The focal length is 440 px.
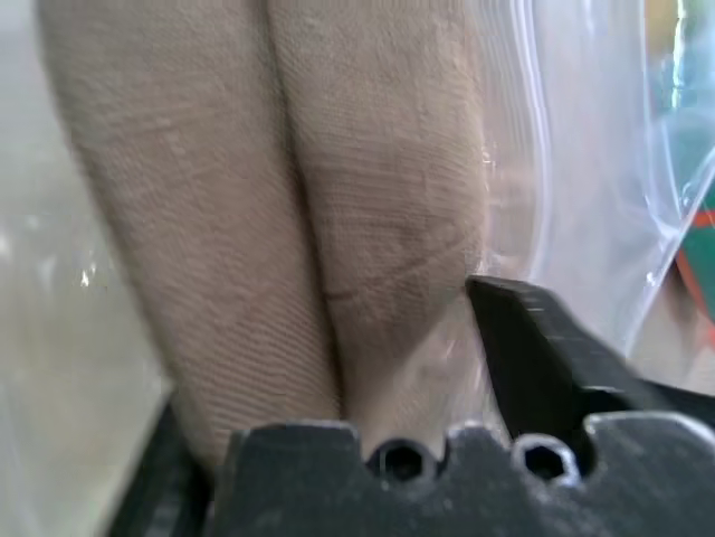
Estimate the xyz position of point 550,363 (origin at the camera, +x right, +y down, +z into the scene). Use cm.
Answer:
(3.2, 1.6, 7.1)

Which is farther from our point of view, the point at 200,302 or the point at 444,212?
the point at 444,212

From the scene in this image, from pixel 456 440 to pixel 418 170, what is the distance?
5.2 centimetres

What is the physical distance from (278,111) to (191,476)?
62mm

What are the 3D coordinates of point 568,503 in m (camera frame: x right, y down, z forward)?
(0.025, 0.028, 0.051)

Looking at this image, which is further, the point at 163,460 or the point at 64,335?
the point at 64,335

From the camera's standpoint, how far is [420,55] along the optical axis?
0.090 meters

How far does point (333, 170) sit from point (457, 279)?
0.121 ft

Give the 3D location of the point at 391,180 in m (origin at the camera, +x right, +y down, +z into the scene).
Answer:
(0.008, -0.017, 0.086)

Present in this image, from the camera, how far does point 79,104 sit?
0.070 metres

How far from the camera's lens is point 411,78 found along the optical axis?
8.8 cm

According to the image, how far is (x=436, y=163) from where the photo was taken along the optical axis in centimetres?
9.1

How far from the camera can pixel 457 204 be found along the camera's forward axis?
94 millimetres

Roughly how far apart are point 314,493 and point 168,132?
5.5cm

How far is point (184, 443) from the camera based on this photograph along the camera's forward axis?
2.64 inches

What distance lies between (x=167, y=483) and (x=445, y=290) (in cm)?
6.3

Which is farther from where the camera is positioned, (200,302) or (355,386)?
(355,386)

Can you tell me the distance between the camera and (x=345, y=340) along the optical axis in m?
0.088

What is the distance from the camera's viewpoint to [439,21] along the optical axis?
9.2 centimetres

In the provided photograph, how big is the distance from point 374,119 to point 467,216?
0.029m

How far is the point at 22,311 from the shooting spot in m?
0.106
